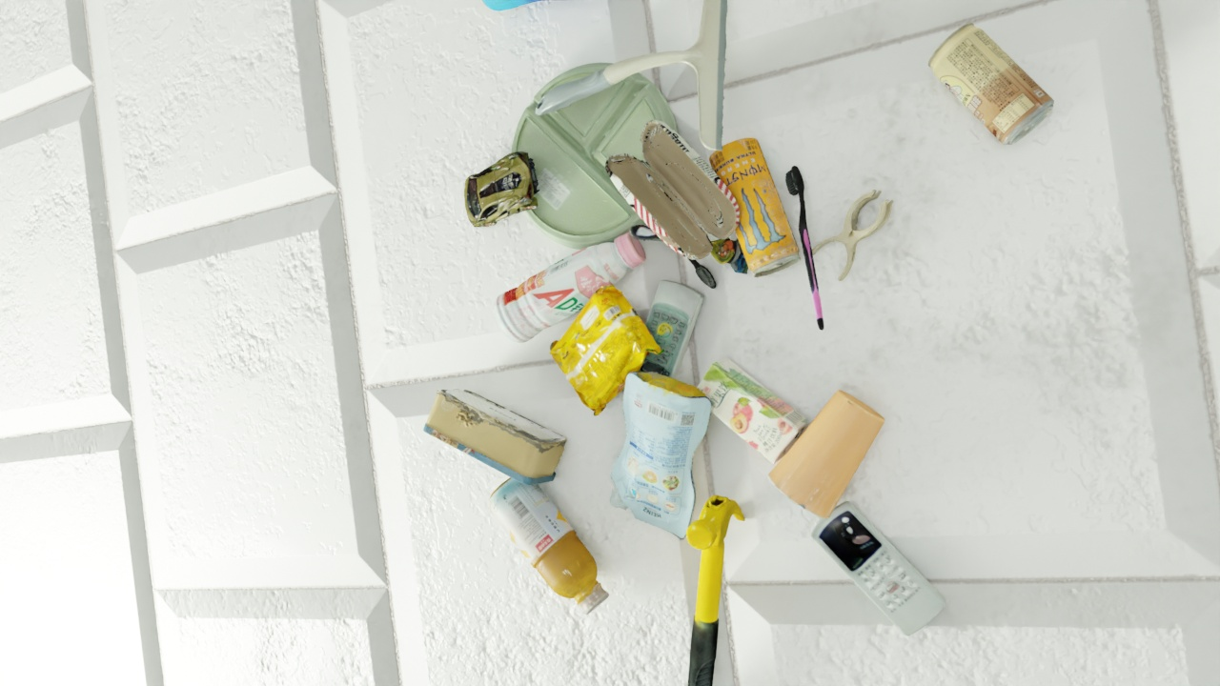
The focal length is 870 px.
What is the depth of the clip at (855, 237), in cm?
93.2
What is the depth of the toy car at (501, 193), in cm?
109.6
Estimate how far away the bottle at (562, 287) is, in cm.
106.6
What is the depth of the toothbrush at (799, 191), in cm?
94.6
